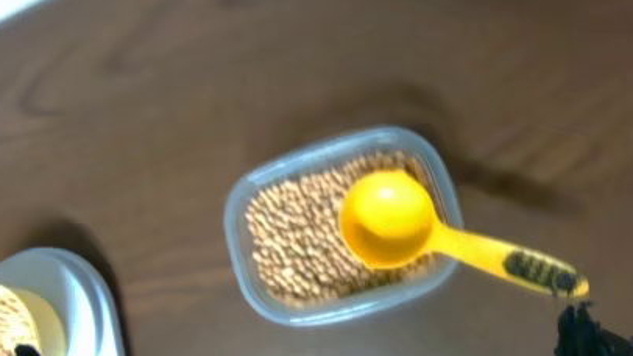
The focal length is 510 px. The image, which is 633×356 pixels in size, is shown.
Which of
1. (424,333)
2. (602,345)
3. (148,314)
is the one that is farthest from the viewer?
(148,314)

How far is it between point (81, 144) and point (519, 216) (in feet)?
1.326

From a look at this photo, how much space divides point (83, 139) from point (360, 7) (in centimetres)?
29.4

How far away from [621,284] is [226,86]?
35.3 centimetres

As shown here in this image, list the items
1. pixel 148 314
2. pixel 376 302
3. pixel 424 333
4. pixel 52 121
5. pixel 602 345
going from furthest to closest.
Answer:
1. pixel 52 121
2. pixel 148 314
3. pixel 424 333
4. pixel 376 302
5. pixel 602 345

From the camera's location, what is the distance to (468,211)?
0.401m

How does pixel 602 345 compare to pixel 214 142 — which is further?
pixel 214 142

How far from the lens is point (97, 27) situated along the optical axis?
19.96 inches

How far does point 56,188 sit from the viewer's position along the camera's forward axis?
48.9 centimetres

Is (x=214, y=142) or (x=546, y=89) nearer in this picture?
(x=546, y=89)

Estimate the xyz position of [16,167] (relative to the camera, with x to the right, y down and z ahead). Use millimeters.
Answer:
(-311, -11, 504)

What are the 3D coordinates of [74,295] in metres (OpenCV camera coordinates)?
(-0.211, 0.102, 0.423)

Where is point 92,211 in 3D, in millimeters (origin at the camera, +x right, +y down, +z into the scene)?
(-217, 32, 476)

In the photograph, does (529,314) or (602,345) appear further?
(529,314)

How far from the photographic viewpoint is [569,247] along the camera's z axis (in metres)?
0.382

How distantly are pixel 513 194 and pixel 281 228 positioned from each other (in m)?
0.180

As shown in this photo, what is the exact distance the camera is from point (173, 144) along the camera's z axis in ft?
1.533

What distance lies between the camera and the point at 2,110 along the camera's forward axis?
20.44 inches

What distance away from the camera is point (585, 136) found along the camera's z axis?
39.1 cm

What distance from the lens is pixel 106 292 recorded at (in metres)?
0.444

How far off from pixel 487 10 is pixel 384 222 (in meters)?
0.201

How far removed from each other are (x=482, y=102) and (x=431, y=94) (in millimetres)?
40

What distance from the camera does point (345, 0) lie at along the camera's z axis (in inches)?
17.74
